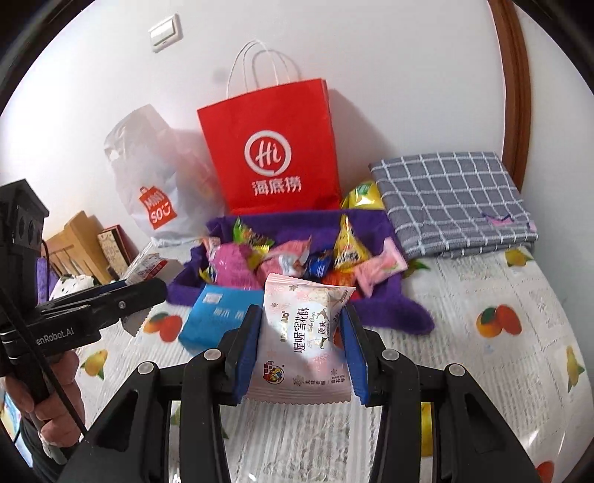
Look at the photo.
> I'd like the distance from the camera to the spot at pixel (404, 279). Give it in centimeters.
30.1 cm
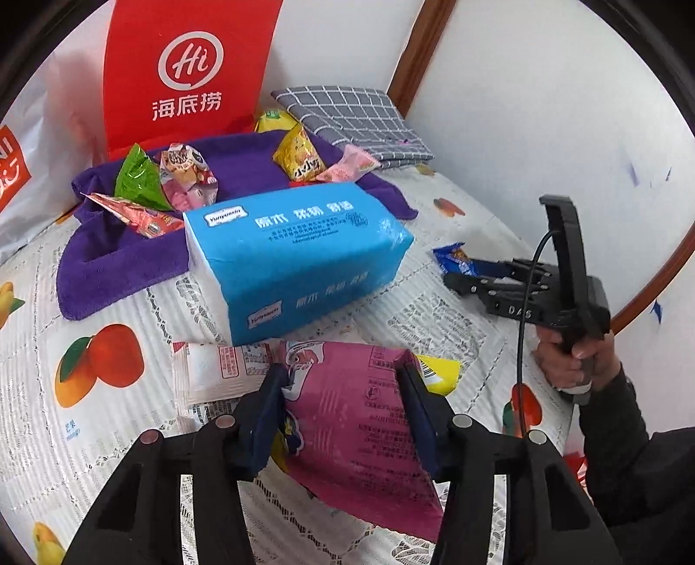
> I'd like the distance from the camera to the spot at pixel (478, 426). Give it in centimeters.
7.1 cm
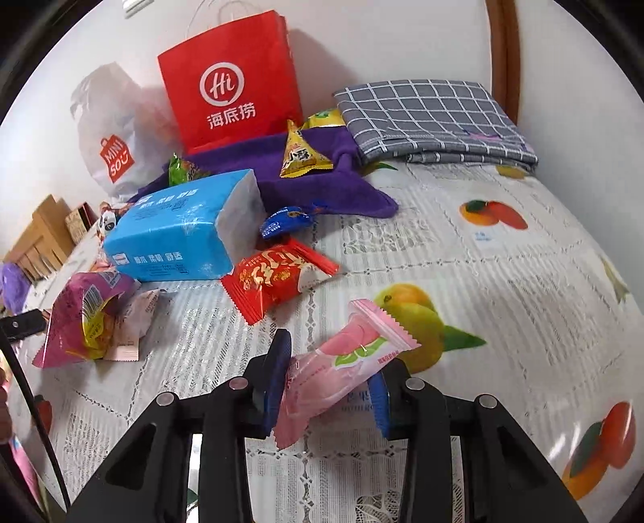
> I'd like the distance from the camera to the spot at pixel (298, 151). Give it in centimeters.
28.0 cm
